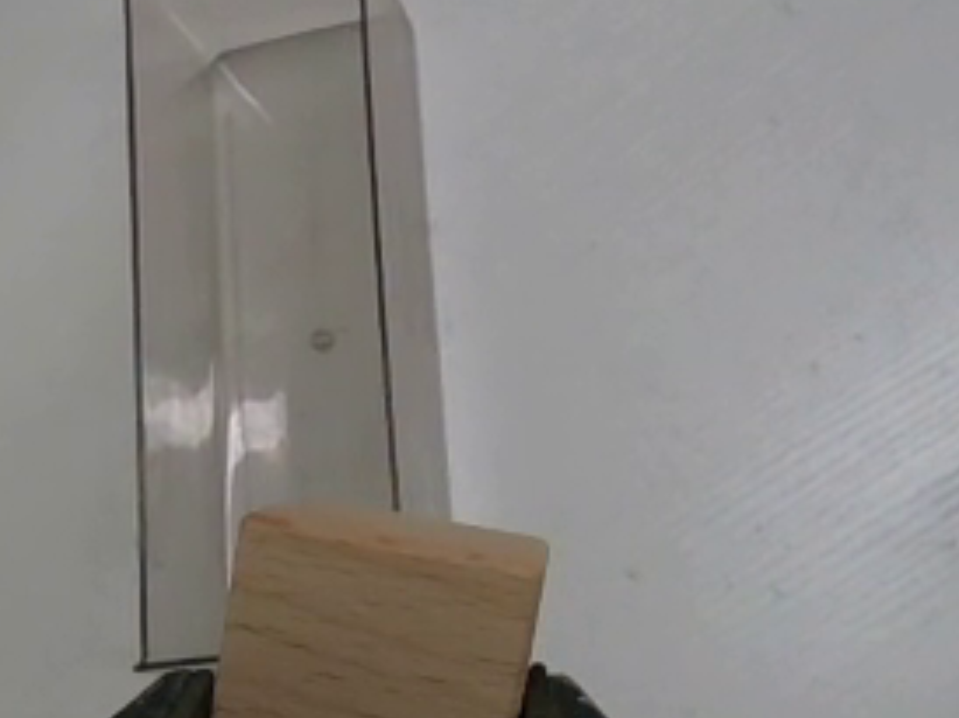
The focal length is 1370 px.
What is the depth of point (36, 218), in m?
0.495
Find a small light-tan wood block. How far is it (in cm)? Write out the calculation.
Pixel: (379, 628)
Edge pixels: (223, 651), (520, 700)
Apparent size = sqrt((520 - 223)^2 + (700 - 651)^2) = 301 px
Real size: about 3.0 cm
Depth = focal length * real size / apparent size = 1370 * 3.0 / 301 = 13.7 cm
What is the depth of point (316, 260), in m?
0.462
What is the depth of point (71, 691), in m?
0.461
